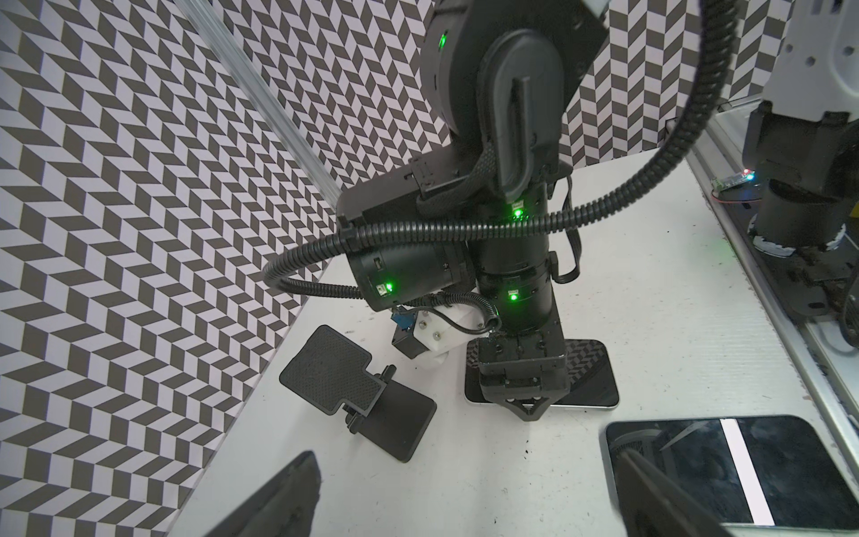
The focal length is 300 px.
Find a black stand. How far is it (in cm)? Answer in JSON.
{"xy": [389, 412], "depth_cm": 36.3}
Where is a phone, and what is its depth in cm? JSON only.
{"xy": [756, 468], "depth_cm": 22.2}
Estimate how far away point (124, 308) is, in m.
0.398
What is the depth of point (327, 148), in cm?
67.9
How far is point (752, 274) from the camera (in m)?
0.309
